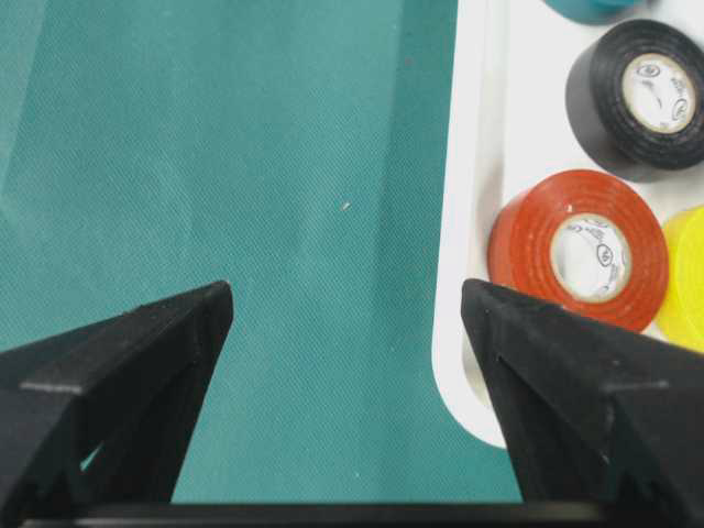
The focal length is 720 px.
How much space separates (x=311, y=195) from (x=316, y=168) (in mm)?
11

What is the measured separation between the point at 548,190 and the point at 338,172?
0.085 m

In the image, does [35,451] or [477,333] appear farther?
[477,333]

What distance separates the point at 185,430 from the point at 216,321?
0.97 inches

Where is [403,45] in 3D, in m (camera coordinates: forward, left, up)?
(0.308, -0.024, 0.099)

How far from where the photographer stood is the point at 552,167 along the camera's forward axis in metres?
0.314

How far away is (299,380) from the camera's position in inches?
10.68

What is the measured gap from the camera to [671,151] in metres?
0.307

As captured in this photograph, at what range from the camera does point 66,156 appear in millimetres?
264

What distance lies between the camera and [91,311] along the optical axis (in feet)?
0.841

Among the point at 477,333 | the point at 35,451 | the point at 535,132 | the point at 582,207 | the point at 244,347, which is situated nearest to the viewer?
the point at 35,451

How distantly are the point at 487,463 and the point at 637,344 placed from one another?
0.194 metres

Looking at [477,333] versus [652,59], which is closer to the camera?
[477,333]

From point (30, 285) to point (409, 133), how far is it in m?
0.160

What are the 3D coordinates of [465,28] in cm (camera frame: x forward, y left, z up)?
(26.9, -4.4, 9.3)

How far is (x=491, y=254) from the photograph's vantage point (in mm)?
294

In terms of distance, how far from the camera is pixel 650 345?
102 mm

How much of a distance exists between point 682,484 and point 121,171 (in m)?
0.234

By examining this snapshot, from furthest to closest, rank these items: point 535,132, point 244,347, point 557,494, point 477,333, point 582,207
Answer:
point 535,132 > point 582,207 > point 244,347 > point 477,333 > point 557,494

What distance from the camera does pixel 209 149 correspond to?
0.914ft

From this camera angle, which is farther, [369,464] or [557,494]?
[369,464]

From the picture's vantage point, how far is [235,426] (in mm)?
262

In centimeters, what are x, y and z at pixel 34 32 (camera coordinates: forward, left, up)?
(26.9, 11.8, 9.1)
